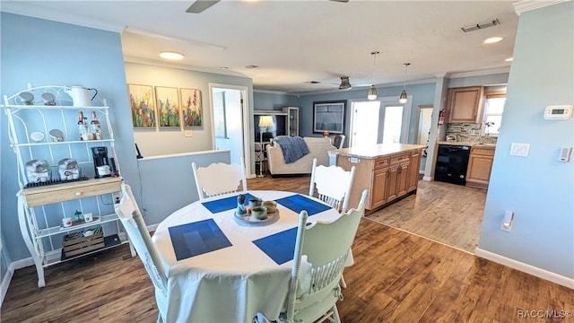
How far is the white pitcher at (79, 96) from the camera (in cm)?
205.7
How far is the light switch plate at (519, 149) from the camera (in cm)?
203.1
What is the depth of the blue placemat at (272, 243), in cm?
117.2
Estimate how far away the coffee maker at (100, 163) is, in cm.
223.2
